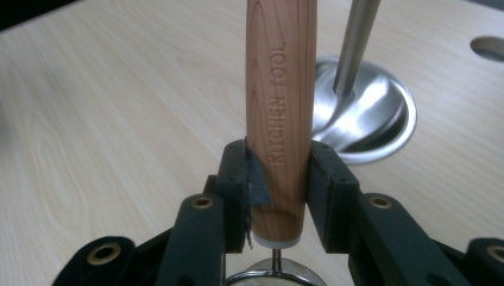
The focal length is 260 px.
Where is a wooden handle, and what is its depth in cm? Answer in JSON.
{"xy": [281, 19], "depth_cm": 7.6}
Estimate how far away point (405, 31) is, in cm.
31.6
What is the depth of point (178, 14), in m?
0.39
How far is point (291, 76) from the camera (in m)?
0.08
